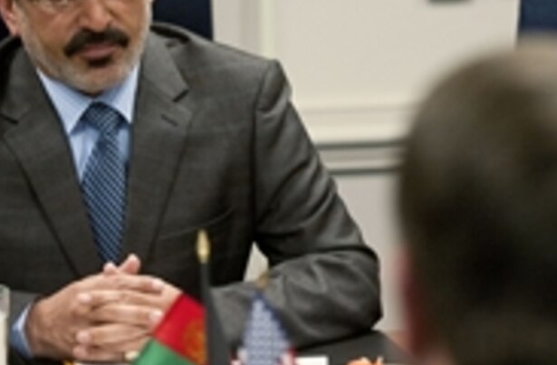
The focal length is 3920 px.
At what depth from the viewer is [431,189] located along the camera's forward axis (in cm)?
208

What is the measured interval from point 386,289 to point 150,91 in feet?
7.89

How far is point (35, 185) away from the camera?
5617 millimetres

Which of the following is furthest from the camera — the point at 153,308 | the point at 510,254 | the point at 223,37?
the point at 223,37

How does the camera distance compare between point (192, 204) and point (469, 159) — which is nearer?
point (469, 159)

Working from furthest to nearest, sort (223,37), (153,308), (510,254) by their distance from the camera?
(223,37)
(153,308)
(510,254)

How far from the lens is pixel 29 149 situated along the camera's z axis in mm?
5639

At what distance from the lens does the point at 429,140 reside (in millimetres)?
2086

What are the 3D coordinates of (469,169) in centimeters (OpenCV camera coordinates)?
(10, -1, 205)

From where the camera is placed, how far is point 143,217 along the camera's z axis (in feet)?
18.4

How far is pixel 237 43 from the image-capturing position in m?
8.02

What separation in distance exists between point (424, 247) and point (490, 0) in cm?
606

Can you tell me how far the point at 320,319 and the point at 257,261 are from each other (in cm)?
279

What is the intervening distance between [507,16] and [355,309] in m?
2.97

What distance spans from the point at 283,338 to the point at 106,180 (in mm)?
2339

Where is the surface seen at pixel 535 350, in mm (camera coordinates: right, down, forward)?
(134, 88, 2050)

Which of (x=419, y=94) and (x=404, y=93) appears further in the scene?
(x=404, y=93)

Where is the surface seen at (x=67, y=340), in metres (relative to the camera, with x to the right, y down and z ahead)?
(-0.27, 0.20, 4.94)

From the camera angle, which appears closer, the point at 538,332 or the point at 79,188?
the point at 538,332

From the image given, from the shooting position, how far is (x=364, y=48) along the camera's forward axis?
8.14m

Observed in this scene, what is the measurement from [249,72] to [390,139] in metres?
2.33

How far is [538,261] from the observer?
2.03 metres

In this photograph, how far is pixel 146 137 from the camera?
567 cm
